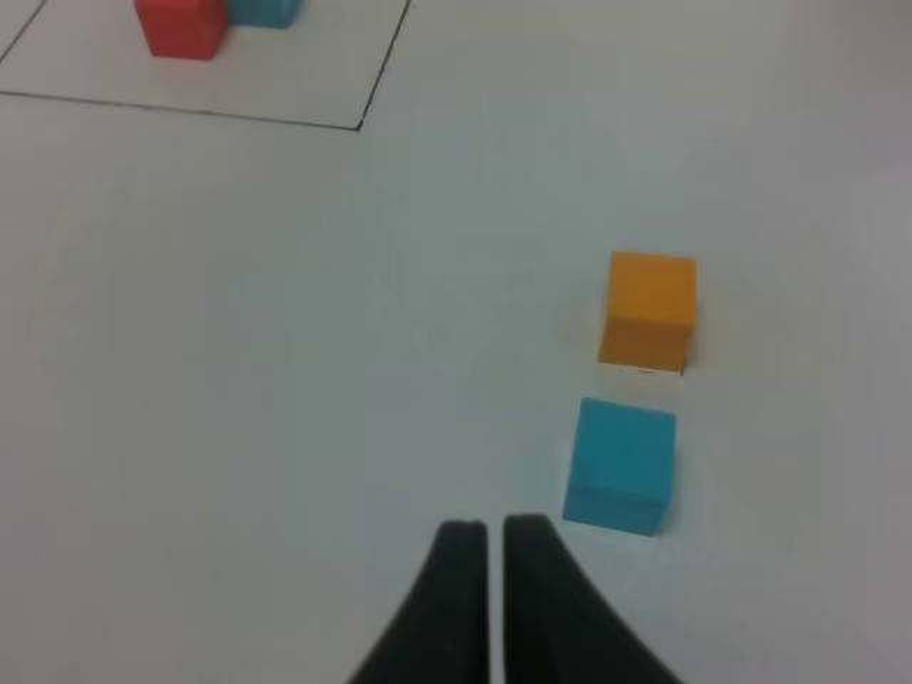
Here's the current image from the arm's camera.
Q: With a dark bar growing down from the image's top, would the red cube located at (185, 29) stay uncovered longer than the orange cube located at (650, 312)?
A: no
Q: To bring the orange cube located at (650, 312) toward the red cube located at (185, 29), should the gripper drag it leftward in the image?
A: yes
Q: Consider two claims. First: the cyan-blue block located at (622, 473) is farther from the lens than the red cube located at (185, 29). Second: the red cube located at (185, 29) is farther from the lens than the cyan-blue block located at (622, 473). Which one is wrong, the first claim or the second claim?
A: the first claim
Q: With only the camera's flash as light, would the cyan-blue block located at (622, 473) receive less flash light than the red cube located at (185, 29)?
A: no
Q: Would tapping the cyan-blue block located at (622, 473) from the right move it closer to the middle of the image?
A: yes
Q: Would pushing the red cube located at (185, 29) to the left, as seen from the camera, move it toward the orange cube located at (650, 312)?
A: no
